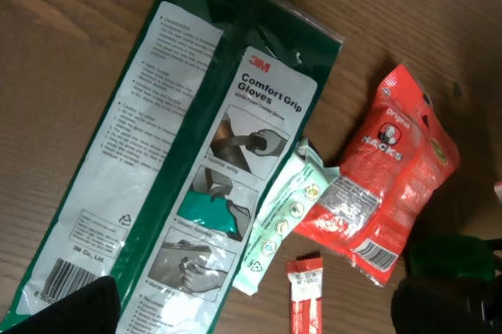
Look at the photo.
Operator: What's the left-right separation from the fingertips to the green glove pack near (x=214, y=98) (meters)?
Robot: 0.027 meters to the left.
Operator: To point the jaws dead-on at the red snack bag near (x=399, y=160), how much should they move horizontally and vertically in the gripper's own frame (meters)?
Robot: 0.118 meters to the right, 0.029 meters down.
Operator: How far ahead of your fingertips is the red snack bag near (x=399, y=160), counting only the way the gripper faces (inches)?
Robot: 6.8 inches.
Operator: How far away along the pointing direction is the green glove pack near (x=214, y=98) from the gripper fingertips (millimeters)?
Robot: 163 millimeters.
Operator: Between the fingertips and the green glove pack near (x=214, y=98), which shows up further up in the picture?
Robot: The green glove pack near (x=214, y=98).
